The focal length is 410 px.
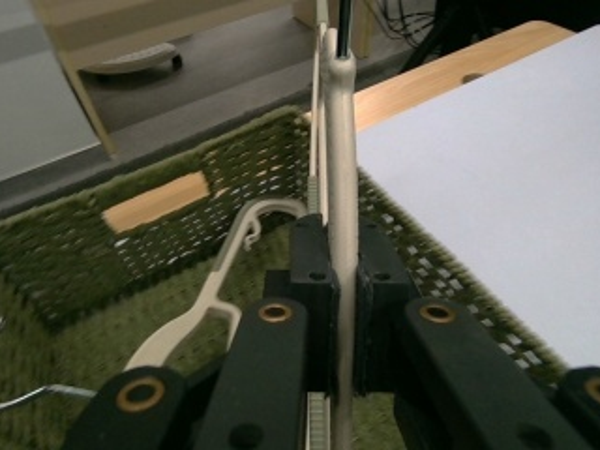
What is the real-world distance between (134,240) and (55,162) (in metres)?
1.248

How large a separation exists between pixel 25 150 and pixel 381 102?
1.191m

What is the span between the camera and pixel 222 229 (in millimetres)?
380

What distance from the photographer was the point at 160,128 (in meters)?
1.545

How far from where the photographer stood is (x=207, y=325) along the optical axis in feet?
1.100

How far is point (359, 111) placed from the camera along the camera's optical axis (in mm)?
567

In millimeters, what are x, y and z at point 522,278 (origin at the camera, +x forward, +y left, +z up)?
(363, -196, -47)

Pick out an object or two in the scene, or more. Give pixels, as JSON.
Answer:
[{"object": "cream hanger", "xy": [342, 201]}]

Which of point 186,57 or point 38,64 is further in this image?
point 186,57

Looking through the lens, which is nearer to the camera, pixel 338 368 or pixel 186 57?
pixel 338 368

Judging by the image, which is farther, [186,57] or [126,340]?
[186,57]

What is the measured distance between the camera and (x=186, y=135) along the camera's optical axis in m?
1.506

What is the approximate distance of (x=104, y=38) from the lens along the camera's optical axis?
122.1cm

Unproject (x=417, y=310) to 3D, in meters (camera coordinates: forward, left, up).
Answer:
(0.073, -0.021, -0.015)

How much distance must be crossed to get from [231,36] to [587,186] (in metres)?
1.927

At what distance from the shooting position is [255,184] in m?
0.368

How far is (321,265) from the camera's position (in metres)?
0.087

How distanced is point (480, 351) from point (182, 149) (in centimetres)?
149.7
